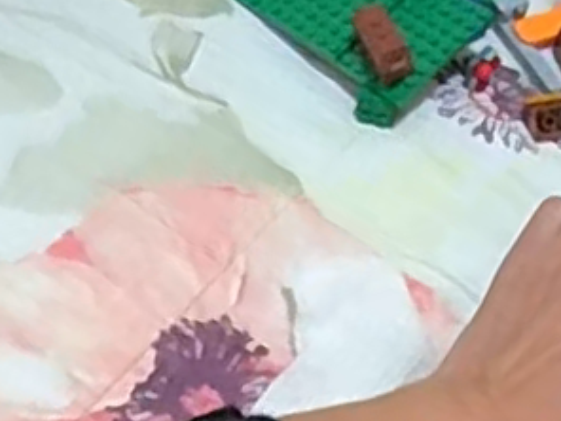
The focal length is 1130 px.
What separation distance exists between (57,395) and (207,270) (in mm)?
80

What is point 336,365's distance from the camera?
17.14 inches

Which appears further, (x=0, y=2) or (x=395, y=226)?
(x=0, y=2)

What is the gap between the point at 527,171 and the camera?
496mm

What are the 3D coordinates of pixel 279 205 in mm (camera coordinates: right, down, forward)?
(0, -2, 482)

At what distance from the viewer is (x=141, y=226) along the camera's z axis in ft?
1.58

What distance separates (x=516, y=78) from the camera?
526 mm

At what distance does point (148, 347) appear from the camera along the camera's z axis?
1.467 feet

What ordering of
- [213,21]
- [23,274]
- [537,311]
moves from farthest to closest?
[213,21] → [23,274] → [537,311]

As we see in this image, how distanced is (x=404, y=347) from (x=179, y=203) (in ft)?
0.38

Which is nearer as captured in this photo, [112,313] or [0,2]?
[112,313]

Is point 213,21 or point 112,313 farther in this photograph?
point 213,21

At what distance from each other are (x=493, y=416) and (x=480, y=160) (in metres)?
0.14

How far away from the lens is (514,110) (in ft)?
1.69

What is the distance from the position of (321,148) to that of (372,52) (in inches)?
1.88

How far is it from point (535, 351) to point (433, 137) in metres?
0.13

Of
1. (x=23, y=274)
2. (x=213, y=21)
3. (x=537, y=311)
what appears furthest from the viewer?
(x=213, y=21)

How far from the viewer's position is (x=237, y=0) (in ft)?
1.81

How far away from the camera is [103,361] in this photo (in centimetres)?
44.2

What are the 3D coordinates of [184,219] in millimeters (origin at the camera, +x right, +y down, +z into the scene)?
(-40, 4, 483)

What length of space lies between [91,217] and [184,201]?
0.130 feet

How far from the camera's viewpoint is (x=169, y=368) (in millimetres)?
441

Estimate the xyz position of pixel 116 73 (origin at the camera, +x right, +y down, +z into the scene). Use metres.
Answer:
(-0.075, -0.063, 0.526)
